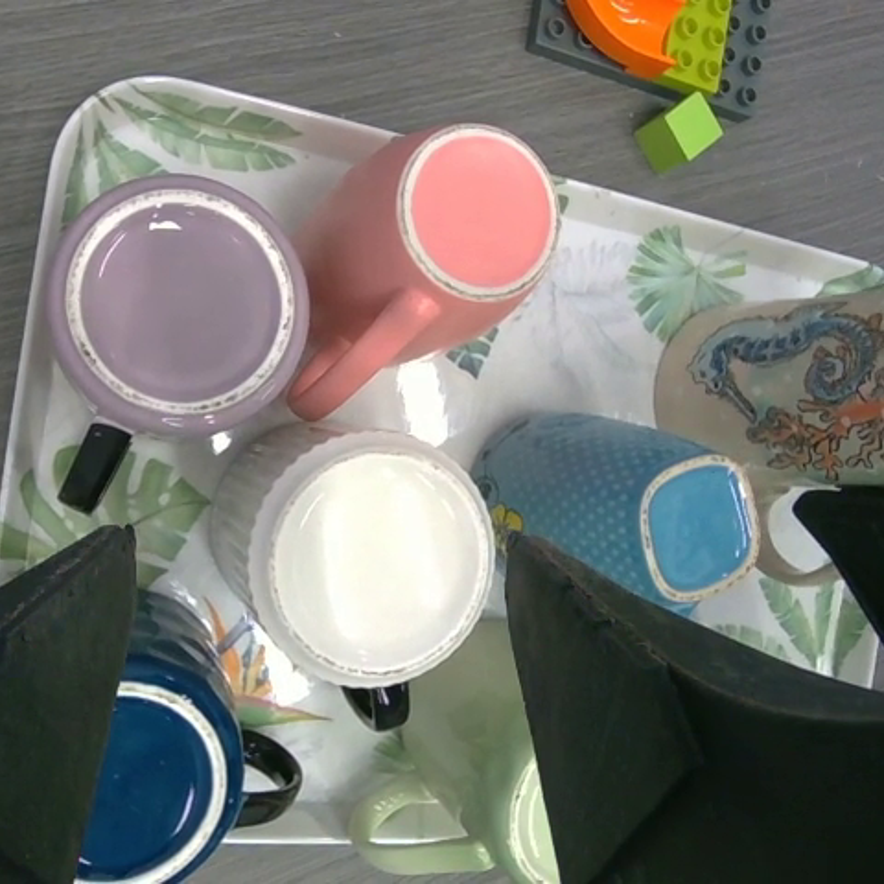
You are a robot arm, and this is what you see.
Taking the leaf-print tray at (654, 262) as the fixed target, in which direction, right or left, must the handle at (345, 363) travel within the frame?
right

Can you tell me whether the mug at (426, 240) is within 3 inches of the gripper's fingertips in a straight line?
No.

